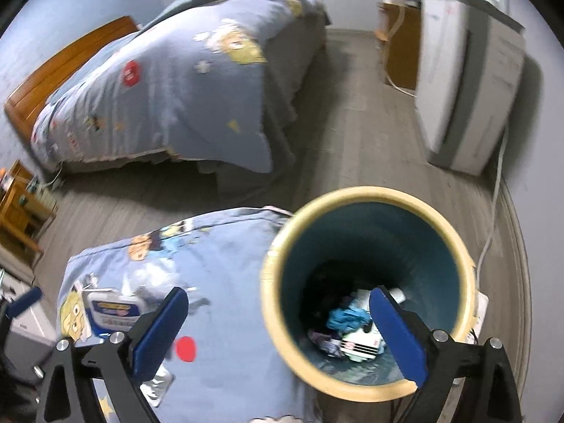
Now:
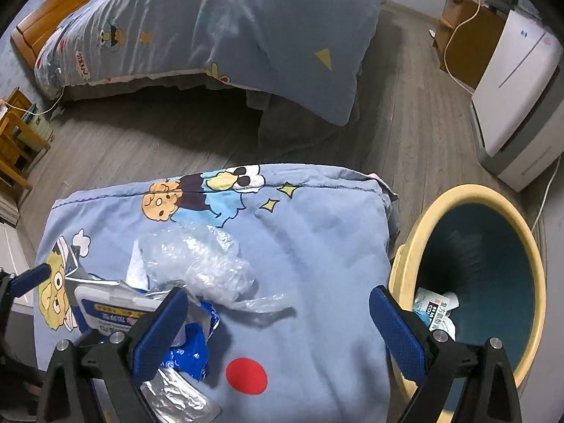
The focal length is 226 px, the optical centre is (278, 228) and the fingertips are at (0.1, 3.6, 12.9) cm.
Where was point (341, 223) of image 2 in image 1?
[234, 244]
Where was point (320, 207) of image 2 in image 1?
[222, 236]
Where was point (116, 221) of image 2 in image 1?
[114, 264]
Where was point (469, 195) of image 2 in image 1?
[344, 197]
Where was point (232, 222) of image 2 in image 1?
[176, 255]
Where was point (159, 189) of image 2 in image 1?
[138, 241]
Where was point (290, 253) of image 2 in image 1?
[206, 267]
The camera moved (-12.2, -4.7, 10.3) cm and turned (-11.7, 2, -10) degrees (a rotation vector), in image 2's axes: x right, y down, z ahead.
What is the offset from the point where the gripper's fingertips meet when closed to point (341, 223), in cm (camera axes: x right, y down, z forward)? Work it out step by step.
Match in image 1: (234, 244)
Lens distortion: small
Corrected for the turn = (234, 244) rotated by (11.7, -2, 10) degrees = (227, 189)
Shift in x = 227 − 341 = -114 px
Pixels from centre = 227 − 278 = -51 px
Depth = (focal length × move right − pixels from centre × move ahead) ÷ shift = (226 × (-12.2) − (-51) × 10.3) ÷ (-114) = (-2757.2 − (-525.3)) ÷ (-114) = -2231.9 ÷ (-114) = 19.6 cm
Right of the camera = (x − centre x) × depth ÷ focal length = (341 − 278) × 19.6 ÷ 226 = 5.5 cm
Down from the camera = (y − centre y) × depth ÷ focal length = (223 − 228) × 19.6 ÷ 226 = -0.4 cm
Offset = (right, down, depth) − fingertips = (5.5, -0.4, 19.6) − (0.1, 3.6, 12.9) = (5.4, -4.0, 6.7) cm
Between the fingers? no
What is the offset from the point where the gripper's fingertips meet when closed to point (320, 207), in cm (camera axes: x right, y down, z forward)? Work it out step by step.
Match in image 1: (222, 236)
Lens distortion: small
Corrected for the turn = (222, 236) rotated by (11.7, -2, 10) degrees = (216, 179)
Shift in x = 216 − 320 = -104 px
Pixels from centre = 216 − 278 = -62 px
Depth = (focal length × move right − pixels from centre × move ahead) ÷ shift = (226 × (-12.2) − (-62) × 10.3) ÷ (-104) = (-2757.2 − (-638.6)) ÷ (-104) = -2118.6 ÷ (-104) = 20.4 cm
Right of the camera = (x − centre x) × depth ÷ focal length = (320 − 278) × 20.4 ÷ 226 = 3.8 cm
Down from the camera = (y − centre y) × depth ÷ focal length = (207 − 228) × 20.4 ÷ 226 = -1.9 cm
Offset = (right, down, depth) − fingertips = (3.8, -1.9, 20.4) − (0.1, 3.6, 12.9) = (3.7, -5.5, 7.5) cm
Between the fingers? no
